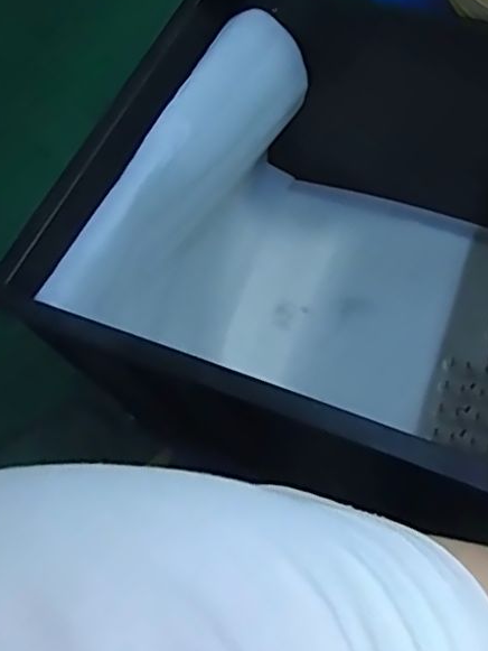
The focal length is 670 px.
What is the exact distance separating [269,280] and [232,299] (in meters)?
0.056

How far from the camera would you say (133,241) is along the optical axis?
0.633m

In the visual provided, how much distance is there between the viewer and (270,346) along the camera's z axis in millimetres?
864

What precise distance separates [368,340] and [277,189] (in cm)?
24.4

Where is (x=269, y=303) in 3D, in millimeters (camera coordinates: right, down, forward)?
(33, -34, 887)

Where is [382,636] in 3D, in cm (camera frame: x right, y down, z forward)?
(3.4, 7.2, 17.7)

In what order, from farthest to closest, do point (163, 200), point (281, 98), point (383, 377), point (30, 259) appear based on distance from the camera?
1. point (383, 377)
2. point (281, 98)
3. point (163, 200)
4. point (30, 259)

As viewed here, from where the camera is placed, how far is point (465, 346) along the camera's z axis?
0.790 metres

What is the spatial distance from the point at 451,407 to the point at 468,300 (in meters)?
0.151

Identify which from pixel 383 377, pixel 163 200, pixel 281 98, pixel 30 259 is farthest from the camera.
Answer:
pixel 383 377

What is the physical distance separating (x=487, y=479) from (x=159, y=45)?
1.594ft

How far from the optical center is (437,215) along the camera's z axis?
0.882 metres

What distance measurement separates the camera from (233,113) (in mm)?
650

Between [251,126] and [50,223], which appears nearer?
[50,223]

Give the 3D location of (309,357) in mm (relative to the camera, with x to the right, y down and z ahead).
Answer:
(82, 34, 856)

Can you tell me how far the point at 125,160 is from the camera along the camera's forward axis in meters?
0.604

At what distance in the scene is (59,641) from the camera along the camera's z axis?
0.432 feet

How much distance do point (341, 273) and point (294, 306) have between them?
0.079 metres

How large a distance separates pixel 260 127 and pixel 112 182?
186 millimetres

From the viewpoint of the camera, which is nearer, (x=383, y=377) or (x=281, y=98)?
(x=281, y=98)

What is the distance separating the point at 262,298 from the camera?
2.915 feet

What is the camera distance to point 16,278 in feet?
1.849

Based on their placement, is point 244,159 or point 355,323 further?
point 355,323
